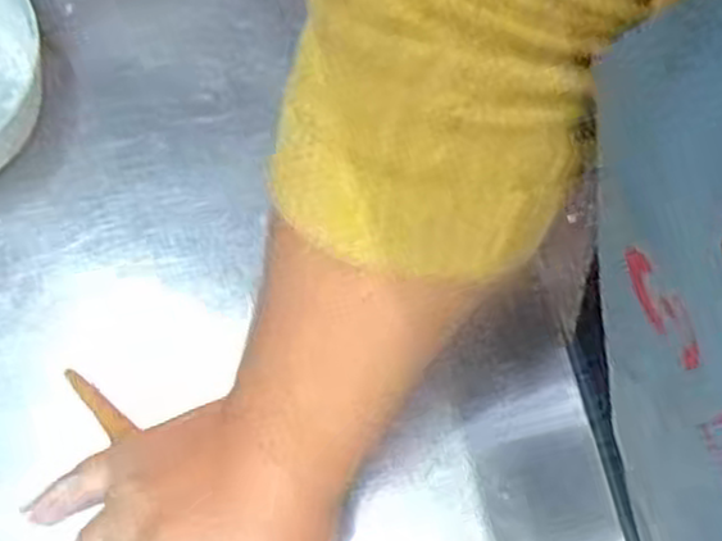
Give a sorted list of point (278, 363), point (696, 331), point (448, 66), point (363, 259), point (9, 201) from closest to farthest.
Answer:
point (696, 331) < point (448, 66) < point (363, 259) < point (278, 363) < point (9, 201)

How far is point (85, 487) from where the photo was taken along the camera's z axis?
0.396m

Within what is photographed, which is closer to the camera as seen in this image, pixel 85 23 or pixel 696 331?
pixel 696 331

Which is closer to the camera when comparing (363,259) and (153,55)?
(363,259)

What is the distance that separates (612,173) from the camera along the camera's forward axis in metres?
0.228

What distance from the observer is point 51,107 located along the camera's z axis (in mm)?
471

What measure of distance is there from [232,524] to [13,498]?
11.7cm

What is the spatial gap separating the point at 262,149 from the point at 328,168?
17.8 cm

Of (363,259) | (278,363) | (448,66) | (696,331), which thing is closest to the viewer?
(696,331)

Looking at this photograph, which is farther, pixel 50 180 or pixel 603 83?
pixel 50 180

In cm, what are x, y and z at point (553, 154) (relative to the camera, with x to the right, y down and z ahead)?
(5.4, -3.2, 28.4)

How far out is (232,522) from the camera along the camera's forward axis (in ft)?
1.171

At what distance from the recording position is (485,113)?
0.273 meters

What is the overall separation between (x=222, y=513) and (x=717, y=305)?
8.48 inches

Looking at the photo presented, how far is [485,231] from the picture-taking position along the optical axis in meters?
0.299

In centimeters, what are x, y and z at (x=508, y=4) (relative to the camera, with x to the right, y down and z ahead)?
(3.7, -6.6, 25.4)

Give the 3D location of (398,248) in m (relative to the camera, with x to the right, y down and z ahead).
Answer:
(0.011, -0.007, 0.301)

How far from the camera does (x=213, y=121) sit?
47.5 centimetres

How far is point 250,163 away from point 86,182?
0.255 feet

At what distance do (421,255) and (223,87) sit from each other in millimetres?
214

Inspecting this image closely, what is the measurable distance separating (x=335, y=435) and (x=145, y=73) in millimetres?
226

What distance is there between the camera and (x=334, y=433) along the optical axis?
343 millimetres

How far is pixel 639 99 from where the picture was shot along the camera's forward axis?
208 millimetres
